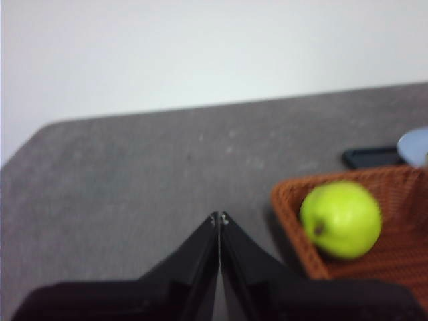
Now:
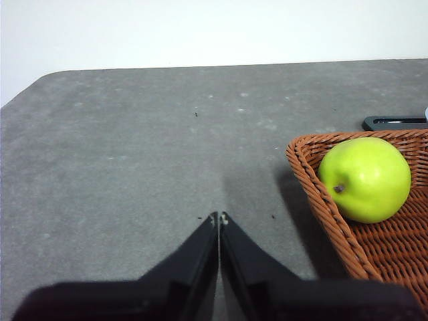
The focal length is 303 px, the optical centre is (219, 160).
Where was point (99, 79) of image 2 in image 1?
[95, 127]
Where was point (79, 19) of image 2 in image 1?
[75, 72]
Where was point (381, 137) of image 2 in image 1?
[354, 178]
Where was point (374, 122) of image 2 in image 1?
[352, 154]
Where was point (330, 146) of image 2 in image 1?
[309, 190]
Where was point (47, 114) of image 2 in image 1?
[48, 166]
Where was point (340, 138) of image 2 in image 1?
[318, 181]
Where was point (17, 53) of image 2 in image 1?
[17, 106]
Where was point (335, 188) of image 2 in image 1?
[314, 231]
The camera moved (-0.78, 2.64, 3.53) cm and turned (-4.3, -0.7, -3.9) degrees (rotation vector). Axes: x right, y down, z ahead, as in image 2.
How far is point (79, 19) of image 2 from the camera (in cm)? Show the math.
In image 1: (75, 72)
Lens distortion: small
Without the rotation = (75, 72) rotated by (4.3, 0.7, 3.9) degrees = (83, 38)
Parallax in y = 38 - 19 = 19 px
Pixels from centre = 38 - 160 = -122 px
Depth = (focal length × move down - pixels from centre × move ahead) / parallax = (303 × 2.64 - (-122) × 3.53) / 19 = (799.92 - (-430.66)) / 19 = 1230.58 / 19 = 64.8 cm
